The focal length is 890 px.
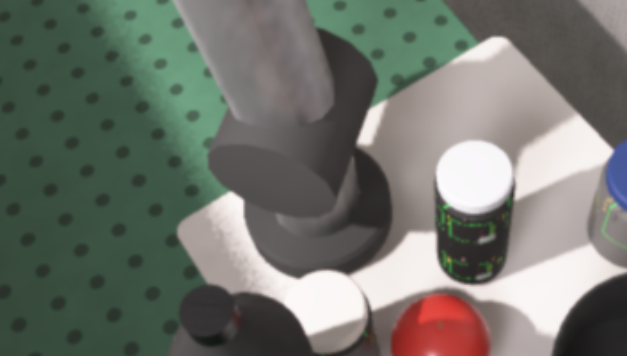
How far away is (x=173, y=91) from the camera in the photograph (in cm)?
95.4

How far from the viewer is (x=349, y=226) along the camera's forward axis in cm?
80.5

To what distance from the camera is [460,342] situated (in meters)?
0.694

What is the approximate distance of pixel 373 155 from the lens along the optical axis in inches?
34.66

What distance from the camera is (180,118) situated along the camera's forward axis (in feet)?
3.069

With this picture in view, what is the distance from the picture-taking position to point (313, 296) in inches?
26.58

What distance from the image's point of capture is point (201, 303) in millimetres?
481

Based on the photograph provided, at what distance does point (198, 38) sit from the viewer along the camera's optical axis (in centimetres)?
59.5

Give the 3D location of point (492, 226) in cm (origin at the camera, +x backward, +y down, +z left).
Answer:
(-69.8, 3.8, -14.2)

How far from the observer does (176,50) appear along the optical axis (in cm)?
98.1
